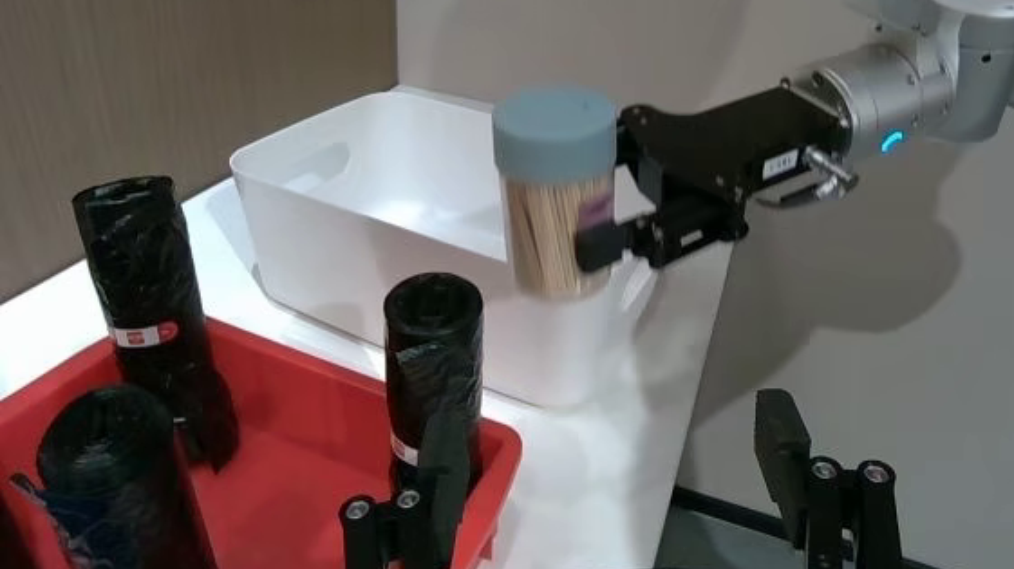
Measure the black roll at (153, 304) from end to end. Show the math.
Real span ≈ 15.4 cm
Edge pixels: (120, 181), (195, 461)
Span in pixels = √((195 - 120)² + (461 - 181)²) = 290 px
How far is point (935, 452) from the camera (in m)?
0.991
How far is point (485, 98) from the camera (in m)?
0.949
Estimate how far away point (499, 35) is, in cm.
90.8
